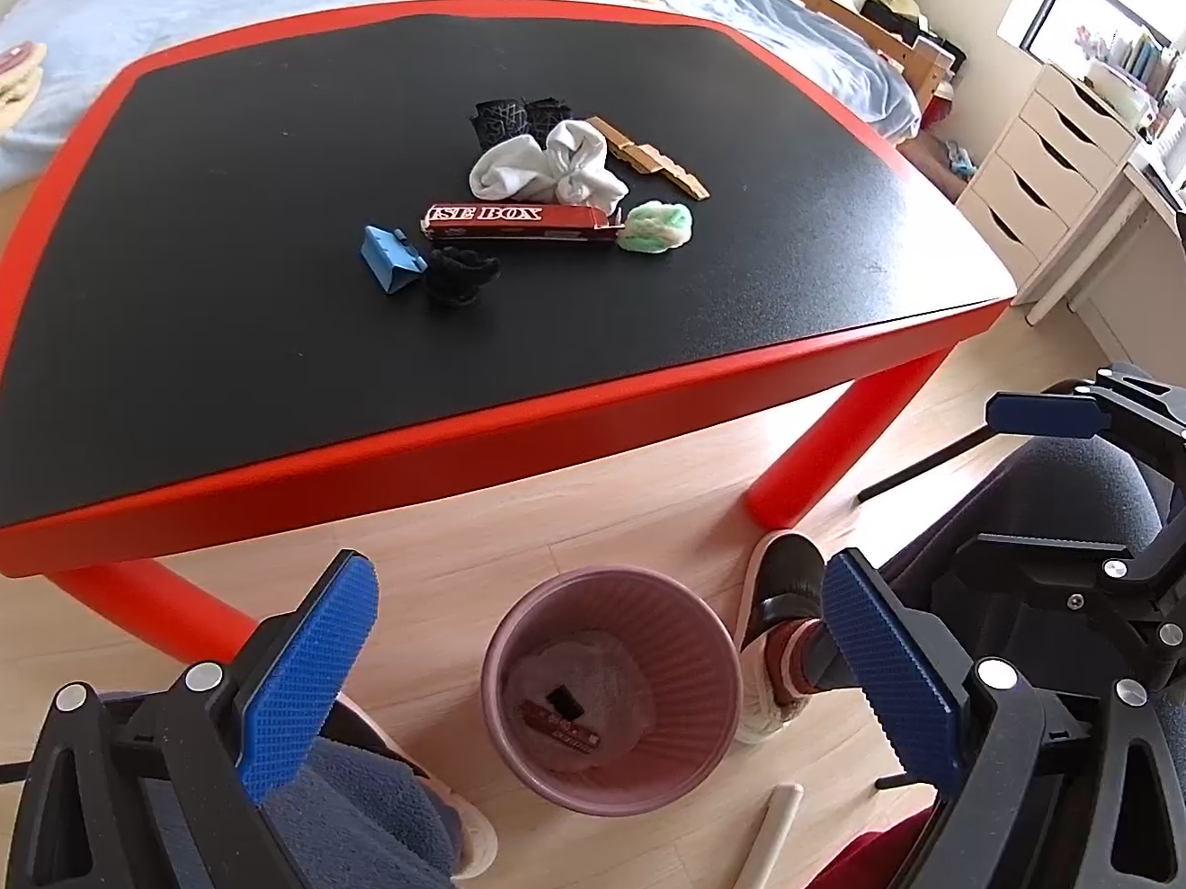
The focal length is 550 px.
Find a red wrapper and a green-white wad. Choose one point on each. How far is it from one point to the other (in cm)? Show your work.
Red wrapper: at (557, 728), depth ≈ 52.2 cm
Green-white wad: at (662, 229), depth ≈ 25.7 cm
Difference in the image plane ≈ 43.8 cm
Depth difference = 52.2 - 25.7 = 26.5 cm
Distance = √(difference in the image plane² + depth difference²) = √(43.8² + 26.5²) = 51.2 cm
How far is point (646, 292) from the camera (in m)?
0.249
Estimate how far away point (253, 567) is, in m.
0.551
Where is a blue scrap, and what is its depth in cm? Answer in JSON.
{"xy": [391, 258], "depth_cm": 21.1}
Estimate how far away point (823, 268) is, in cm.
29.4
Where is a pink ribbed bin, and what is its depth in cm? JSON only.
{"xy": [688, 766], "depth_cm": 38.3}
